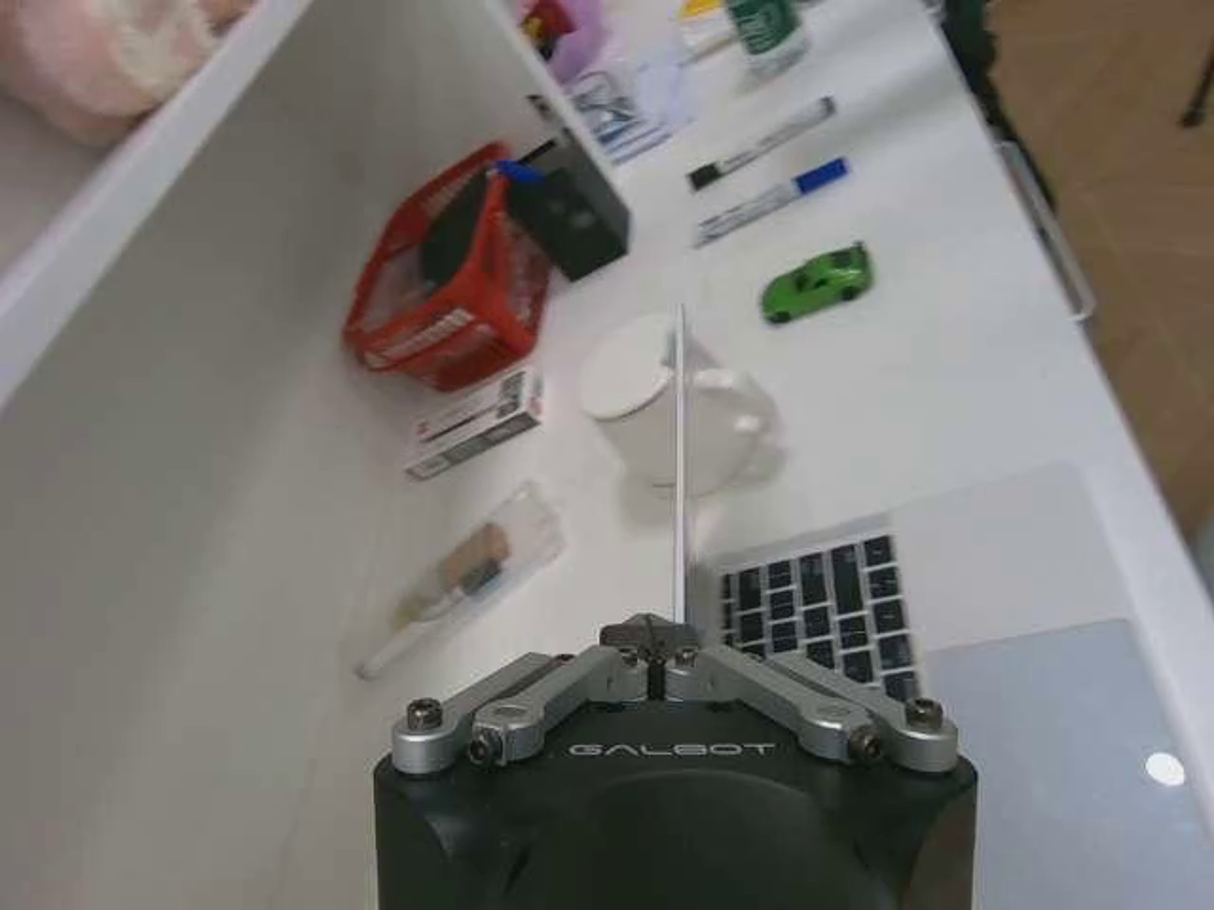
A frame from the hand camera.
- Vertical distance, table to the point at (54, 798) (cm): 16.7
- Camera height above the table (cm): 35.9
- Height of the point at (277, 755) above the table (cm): 3.8
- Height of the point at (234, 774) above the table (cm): 6.7
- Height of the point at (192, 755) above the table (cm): 10.0
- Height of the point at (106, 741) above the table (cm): 15.6
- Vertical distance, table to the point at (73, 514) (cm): 23.7
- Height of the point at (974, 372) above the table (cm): 0.0
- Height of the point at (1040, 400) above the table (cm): 0.0
